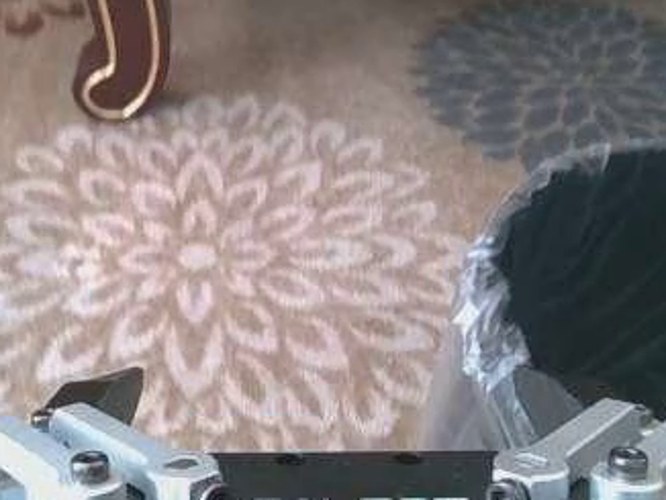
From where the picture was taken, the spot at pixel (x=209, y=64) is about 33.6 inches away.
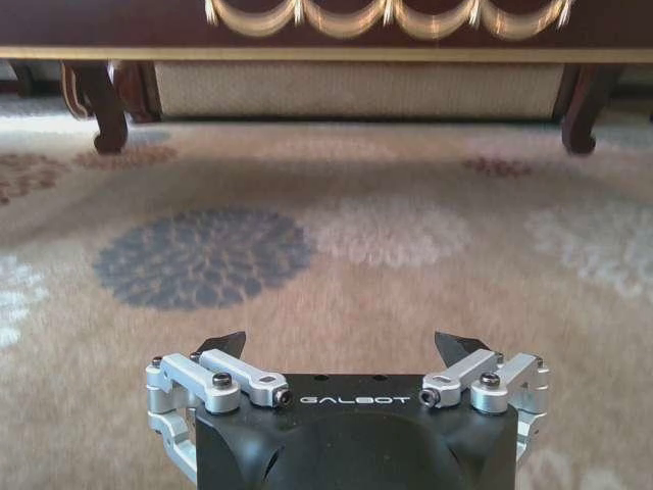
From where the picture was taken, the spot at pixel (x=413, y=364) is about 18.0 inches away.
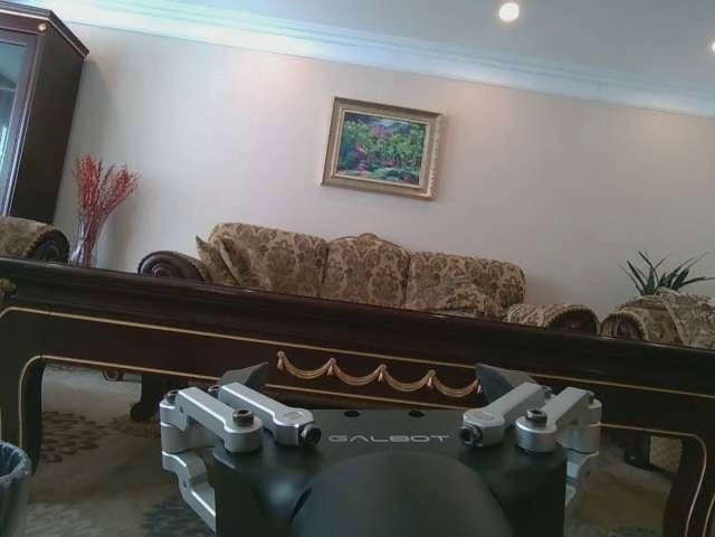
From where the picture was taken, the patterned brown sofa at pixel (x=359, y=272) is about 109.0 inches away.
